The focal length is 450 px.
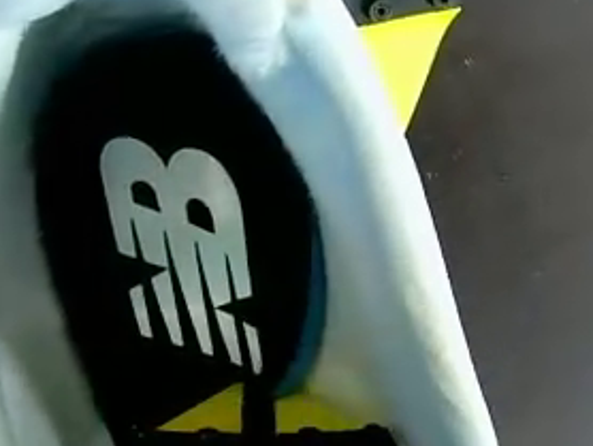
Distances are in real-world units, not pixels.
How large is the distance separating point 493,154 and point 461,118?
0.61 inches

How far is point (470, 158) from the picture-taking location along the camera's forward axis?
132 millimetres

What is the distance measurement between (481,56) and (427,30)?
76mm

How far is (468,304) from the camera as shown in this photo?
0.449 feet

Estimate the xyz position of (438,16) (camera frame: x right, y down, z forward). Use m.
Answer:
(0.023, -0.033, 0.065)

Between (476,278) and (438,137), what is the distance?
4.6 cm

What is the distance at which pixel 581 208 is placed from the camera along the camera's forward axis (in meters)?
0.135

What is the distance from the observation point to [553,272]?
0.449 ft

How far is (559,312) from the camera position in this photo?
0.455ft

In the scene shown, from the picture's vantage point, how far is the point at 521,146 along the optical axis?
132mm

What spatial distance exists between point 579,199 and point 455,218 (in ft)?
0.165

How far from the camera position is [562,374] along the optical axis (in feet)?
0.463

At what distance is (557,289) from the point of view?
0.452 feet

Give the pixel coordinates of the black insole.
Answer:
(169, 231)

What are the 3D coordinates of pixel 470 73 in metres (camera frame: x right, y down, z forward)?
(0.056, -0.047, 0.129)
